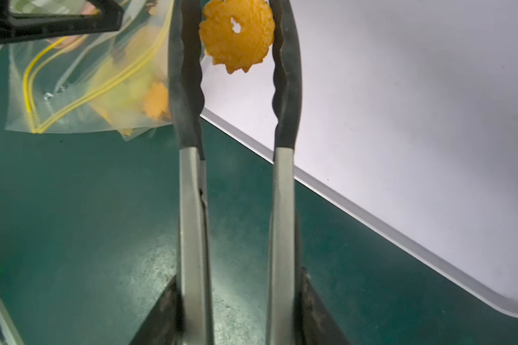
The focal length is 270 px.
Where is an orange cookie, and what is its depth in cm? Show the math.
Pixel: (238, 50)
Endpoints: (205, 47), (272, 15)
Size in pixels = √((272 − 205)² + (47 − 15)²) = 74 px
True size ≈ 3.1 cm
Depth = focal length × true size / size in pixels = 270 × 3.1 / 74 = 11.3 cm
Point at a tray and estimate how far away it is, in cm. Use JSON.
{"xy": [455, 51], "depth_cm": 26.9}
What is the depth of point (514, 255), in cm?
21.9
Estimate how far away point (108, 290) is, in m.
0.322
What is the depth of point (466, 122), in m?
0.251
